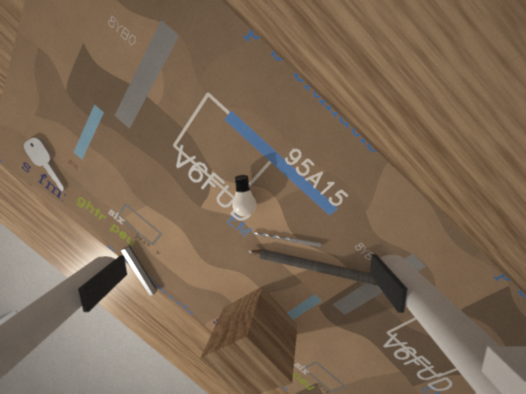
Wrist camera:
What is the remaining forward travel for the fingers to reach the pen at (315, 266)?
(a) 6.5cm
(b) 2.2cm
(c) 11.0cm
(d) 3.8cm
(c) 11.0cm
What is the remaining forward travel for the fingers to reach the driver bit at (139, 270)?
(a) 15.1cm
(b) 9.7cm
(a) 15.1cm
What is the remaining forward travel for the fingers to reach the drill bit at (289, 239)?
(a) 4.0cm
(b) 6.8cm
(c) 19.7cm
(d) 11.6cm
(d) 11.6cm
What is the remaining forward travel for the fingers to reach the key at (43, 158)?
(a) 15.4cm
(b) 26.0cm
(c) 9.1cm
(a) 15.4cm
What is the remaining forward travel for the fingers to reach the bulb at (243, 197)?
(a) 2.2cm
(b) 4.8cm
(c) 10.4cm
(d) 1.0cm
(c) 10.4cm
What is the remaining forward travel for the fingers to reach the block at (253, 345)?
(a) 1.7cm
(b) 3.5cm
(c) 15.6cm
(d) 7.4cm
(d) 7.4cm
